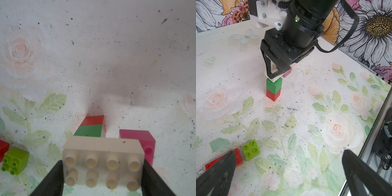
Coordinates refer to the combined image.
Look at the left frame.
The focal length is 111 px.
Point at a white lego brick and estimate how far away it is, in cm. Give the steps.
Position in the image: (103, 162)
Endpoints: (62, 160), (143, 165)
Size in the image = √((143 − 62)² + (165 − 160)²) = 81 px
True size ≈ 5.8 cm
Distance = focal length × true size / size in the image = 111 × 5.8 / 81 = 7.9 cm
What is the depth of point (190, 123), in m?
0.178
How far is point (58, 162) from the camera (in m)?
0.089
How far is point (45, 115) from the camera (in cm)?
19.5
